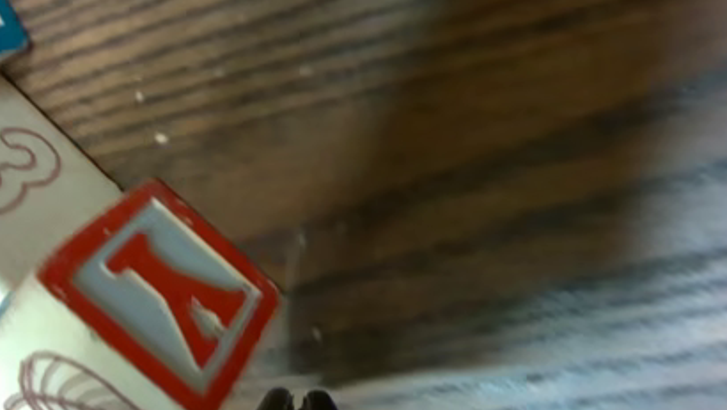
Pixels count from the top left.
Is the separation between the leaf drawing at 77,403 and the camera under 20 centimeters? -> yes
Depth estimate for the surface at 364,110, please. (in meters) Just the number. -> 0.079
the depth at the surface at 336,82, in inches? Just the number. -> 3.1
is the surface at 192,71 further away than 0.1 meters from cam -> no
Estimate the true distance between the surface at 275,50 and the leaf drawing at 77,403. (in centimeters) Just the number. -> 5.5
